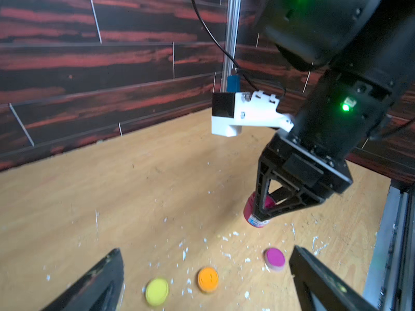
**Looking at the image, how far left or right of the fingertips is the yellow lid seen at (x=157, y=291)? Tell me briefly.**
Roughly 7.0 cm left for the yellow lid seen at (x=157, y=291).

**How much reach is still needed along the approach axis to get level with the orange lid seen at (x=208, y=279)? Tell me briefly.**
Approximately 9.7 cm.

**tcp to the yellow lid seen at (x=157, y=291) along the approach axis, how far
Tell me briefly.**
Looks like 8.0 cm.

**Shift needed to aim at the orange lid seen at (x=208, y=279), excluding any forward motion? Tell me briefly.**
Just 0.4 cm right and 18.9 cm down.

